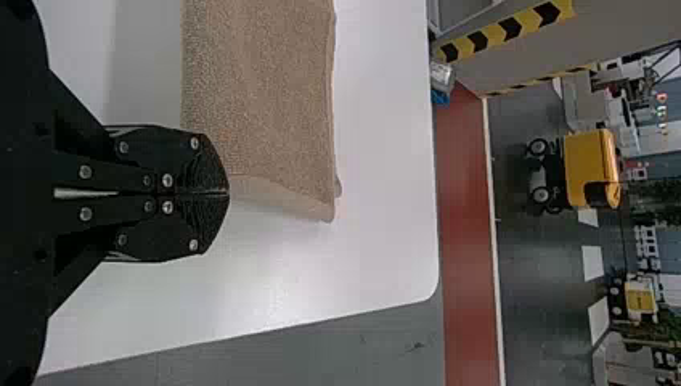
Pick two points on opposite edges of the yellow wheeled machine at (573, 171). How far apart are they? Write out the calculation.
Actual size ≈ 71.4 cm
Endpoints: (571, 136), (577, 207)
Size in pixels = sqrt((577 - 571)^2 + (207 - 136)^2) = 71 px
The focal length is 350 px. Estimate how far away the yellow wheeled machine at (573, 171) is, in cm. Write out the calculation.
Distance = focal length * actual size / size in pixels = 350 * 71.4 / 71 = 352.0 cm
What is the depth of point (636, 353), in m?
7.129
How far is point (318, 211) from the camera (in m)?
0.314
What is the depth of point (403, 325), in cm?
176.3
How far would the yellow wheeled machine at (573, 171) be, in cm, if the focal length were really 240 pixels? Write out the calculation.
Distance = focal length * actual size / size in pixels = 240 * 71.4 / 71 = 241.4 cm
